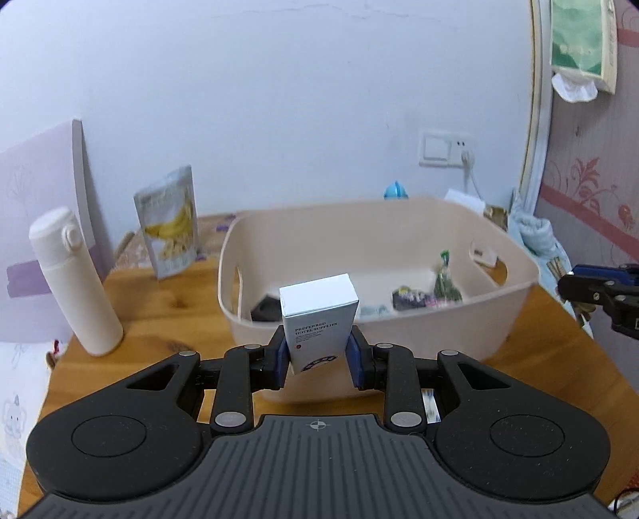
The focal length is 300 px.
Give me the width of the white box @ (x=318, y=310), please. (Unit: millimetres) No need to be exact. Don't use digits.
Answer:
Twenty-nine millimetres
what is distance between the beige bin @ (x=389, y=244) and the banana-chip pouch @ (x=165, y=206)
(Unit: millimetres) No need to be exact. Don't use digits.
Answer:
Three hundred thirty-three millimetres
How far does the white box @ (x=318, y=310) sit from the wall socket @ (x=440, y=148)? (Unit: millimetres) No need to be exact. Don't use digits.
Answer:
Seven hundred two millimetres
